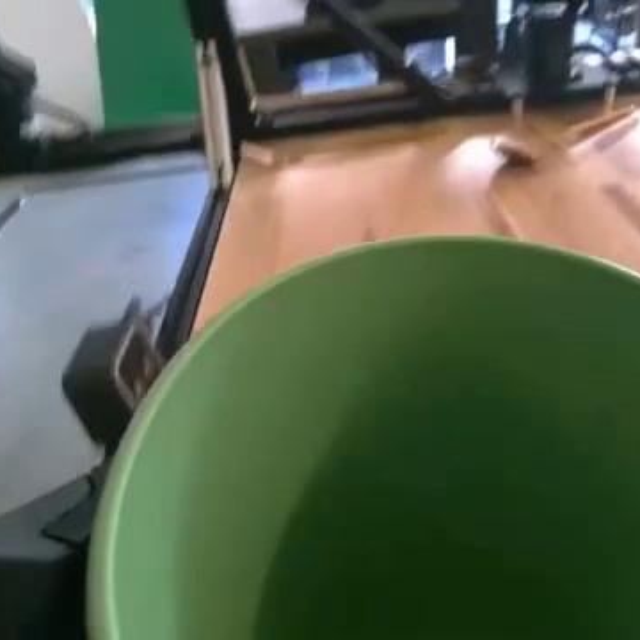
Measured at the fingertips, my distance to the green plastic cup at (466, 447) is 7 mm.
